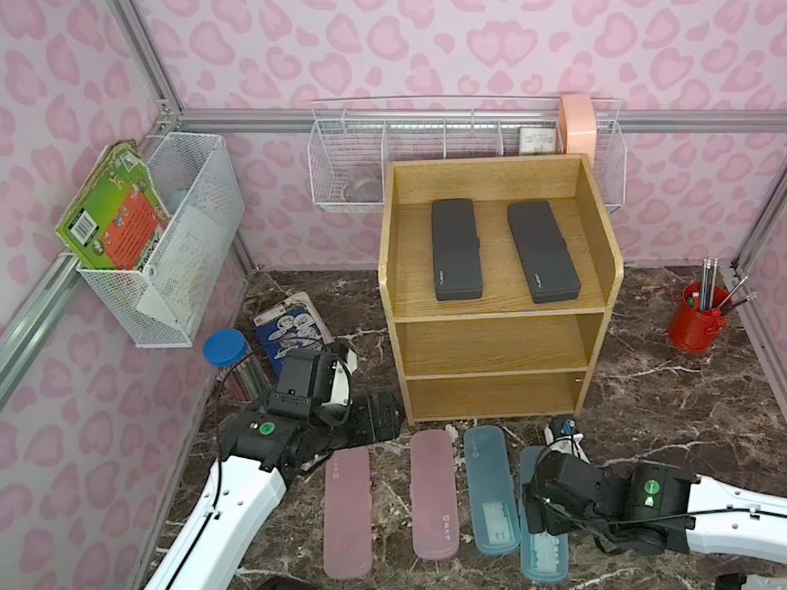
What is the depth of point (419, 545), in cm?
82.7
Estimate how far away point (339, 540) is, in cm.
83.0
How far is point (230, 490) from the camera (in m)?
0.487
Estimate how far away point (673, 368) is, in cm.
105.3
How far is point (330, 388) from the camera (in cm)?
62.6
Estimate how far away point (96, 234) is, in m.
0.696
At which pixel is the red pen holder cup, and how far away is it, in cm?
(701, 314), 102.3 cm
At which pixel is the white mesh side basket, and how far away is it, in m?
(162, 302), 0.736 m
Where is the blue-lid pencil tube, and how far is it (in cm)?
(241, 377), 87.5 cm
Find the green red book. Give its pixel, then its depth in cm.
(115, 217), 73.4 cm
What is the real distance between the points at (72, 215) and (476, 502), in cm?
71.3
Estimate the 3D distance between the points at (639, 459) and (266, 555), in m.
0.653
